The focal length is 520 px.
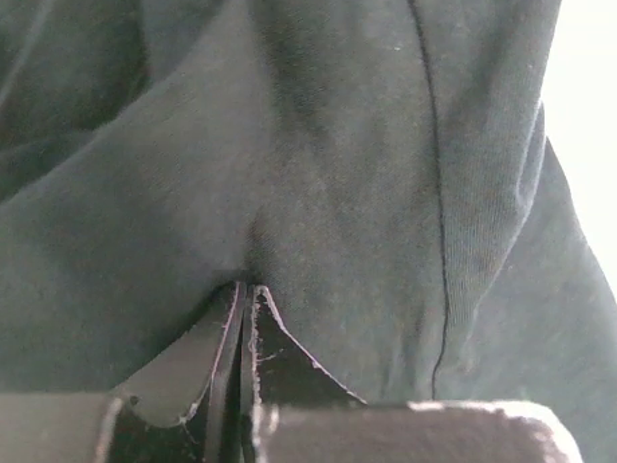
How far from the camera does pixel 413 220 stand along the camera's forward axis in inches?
6.04

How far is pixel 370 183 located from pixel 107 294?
0.075 meters

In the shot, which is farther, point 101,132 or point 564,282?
point 564,282

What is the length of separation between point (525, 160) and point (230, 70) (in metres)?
0.090

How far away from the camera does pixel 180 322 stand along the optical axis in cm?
13.6

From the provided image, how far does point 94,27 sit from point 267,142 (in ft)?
0.160

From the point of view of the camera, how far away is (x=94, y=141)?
0.384ft

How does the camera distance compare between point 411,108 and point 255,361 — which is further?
point 411,108

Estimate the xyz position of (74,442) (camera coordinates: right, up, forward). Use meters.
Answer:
(-0.014, -0.013, 0.032)

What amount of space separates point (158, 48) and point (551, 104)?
0.394 ft

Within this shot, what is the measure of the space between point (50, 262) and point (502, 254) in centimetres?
12.7

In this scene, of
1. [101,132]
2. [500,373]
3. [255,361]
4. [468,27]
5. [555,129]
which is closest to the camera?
[255,361]

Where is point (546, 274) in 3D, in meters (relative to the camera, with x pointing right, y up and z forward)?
(0.082, -0.015, 0.185)

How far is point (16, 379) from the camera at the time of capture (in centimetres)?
12.6

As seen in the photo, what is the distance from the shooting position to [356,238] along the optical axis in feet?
0.494

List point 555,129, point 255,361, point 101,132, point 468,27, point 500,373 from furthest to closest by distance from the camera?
point 500,373, point 555,129, point 468,27, point 101,132, point 255,361

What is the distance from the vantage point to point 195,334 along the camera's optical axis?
10.3cm

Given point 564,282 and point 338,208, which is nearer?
point 338,208

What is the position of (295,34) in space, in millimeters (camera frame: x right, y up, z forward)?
(-3, 49, 127)

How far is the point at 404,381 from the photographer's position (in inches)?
6.81

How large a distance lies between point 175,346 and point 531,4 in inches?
4.93

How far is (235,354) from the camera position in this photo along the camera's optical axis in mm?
99

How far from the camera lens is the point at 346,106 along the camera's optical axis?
5.32 inches
